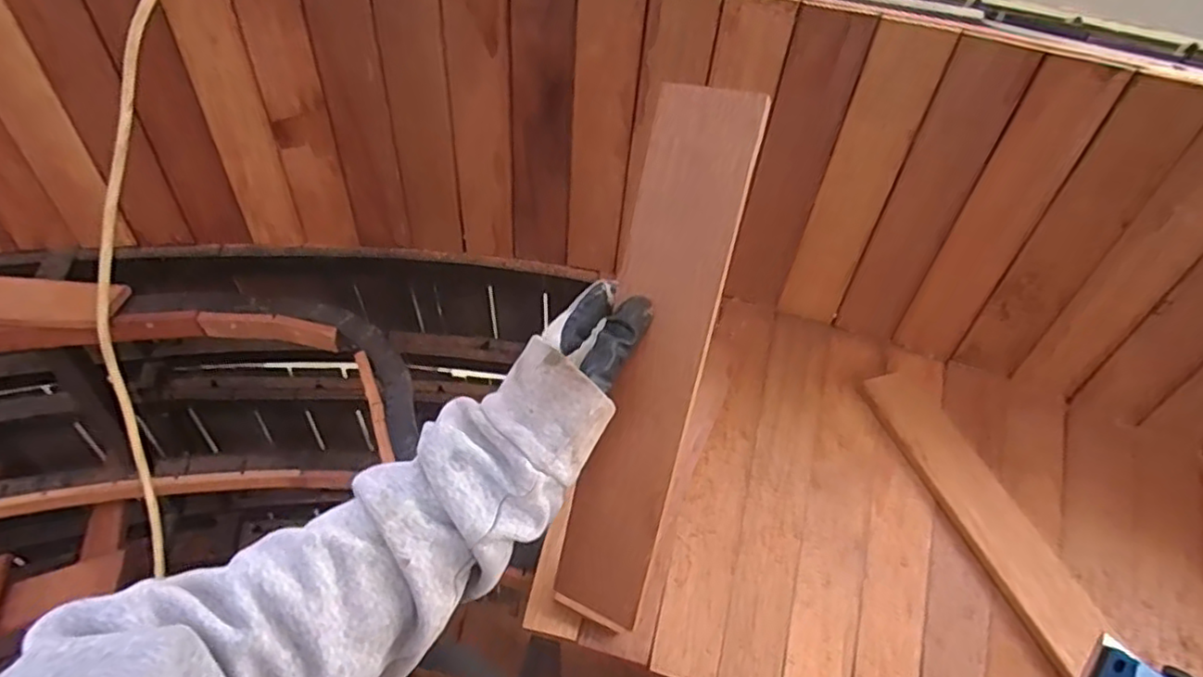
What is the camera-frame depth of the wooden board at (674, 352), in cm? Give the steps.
Opposite edges: (719, 89), (586, 618)
Actual span parallel to the image plane ≈ 33.4 cm
Apparent span = √((719 − 586)² + (618 − 89)²) = 545 px
Focal length ≈ 650 px
Distance = focal length × actual span ÷ apparent span = 650 × 33.4 ÷ 545 = 39.8 cm
